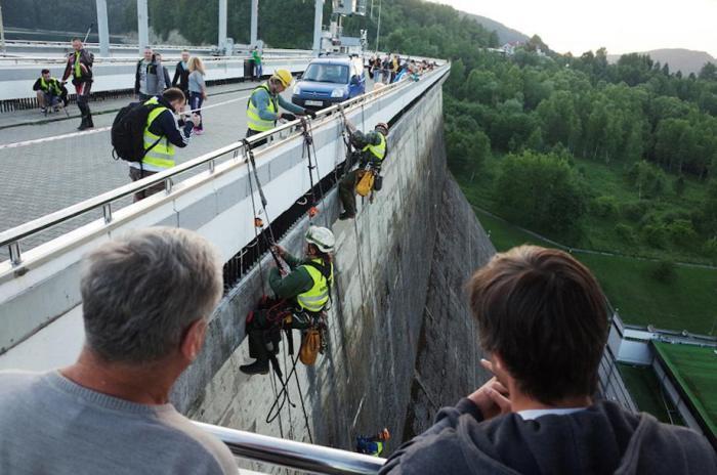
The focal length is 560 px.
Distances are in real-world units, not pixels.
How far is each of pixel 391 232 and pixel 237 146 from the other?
9608 mm

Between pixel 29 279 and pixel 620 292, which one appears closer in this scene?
pixel 29 279

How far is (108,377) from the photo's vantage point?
1.42 m

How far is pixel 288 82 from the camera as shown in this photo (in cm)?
756

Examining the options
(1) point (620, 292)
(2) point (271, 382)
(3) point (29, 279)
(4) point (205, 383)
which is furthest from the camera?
(1) point (620, 292)

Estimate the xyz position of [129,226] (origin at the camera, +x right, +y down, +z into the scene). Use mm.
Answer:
(-1615, -76, 3963)

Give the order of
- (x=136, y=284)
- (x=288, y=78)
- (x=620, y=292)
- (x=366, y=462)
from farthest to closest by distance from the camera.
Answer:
(x=620, y=292) > (x=288, y=78) > (x=366, y=462) > (x=136, y=284)

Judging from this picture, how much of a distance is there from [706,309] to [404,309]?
40848 mm

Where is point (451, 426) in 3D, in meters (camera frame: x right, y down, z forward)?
(0.25, 0.51, 1.51)

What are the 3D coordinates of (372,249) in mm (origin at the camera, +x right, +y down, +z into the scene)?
(302, 257, 12266)

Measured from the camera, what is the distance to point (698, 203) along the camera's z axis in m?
70.0

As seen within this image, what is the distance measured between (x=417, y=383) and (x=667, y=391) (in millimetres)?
21354

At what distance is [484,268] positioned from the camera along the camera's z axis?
1.55 m

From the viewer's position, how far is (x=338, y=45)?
4803 cm

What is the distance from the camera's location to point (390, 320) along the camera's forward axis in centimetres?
1332

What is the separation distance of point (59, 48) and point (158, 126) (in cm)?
2176

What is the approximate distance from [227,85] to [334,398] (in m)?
17.1

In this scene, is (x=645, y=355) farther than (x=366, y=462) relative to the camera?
Yes

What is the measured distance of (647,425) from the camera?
137 cm

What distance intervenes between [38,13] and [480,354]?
77.5 metres

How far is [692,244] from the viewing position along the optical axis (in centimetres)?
5775

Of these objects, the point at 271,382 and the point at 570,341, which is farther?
the point at 271,382

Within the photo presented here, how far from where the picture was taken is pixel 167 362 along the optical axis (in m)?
1.49
